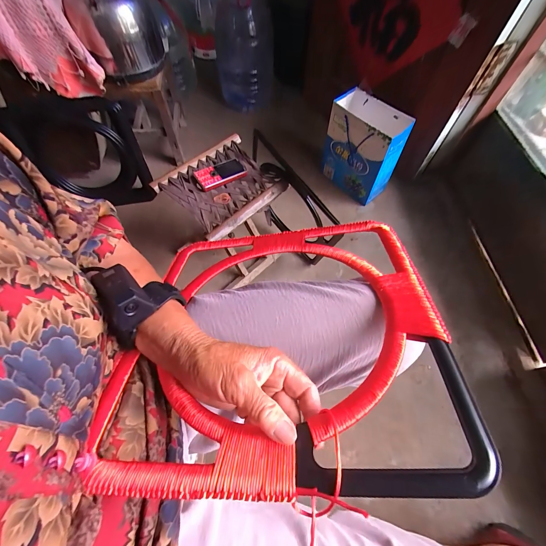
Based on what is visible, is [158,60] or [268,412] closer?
[268,412]

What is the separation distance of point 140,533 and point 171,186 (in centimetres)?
61.9

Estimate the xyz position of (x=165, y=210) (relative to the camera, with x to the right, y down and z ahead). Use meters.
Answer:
(-0.421, -0.244, 1.072)

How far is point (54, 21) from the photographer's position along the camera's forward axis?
64.3 cm

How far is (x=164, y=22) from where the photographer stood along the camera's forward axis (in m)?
1.084

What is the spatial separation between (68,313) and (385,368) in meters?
0.258

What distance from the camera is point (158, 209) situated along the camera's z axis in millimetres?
1073

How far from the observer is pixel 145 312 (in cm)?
23.9

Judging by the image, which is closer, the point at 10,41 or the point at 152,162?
the point at 10,41

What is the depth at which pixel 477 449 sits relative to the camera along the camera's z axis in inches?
7.57

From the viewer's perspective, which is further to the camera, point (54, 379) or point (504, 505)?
point (504, 505)

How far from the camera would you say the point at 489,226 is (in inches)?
33.25

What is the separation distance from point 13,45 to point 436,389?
1.346 meters

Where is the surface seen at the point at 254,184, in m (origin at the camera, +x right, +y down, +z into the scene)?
(-0.046, -0.223, 0.689)

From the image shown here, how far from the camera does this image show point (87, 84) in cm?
77.8

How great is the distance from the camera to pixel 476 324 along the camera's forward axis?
805mm

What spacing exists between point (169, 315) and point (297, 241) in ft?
0.716

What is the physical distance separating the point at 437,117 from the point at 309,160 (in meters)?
0.471

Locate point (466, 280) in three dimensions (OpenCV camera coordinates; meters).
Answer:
(0.608, 0.025, 0.861)

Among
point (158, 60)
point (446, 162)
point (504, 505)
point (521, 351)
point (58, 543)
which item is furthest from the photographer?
point (446, 162)

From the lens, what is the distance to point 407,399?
28.53 inches

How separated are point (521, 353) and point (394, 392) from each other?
0.363 meters

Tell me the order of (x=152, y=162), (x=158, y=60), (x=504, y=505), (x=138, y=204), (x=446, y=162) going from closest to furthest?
(x=504, y=505) → (x=158, y=60) → (x=446, y=162) → (x=138, y=204) → (x=152, y=162)
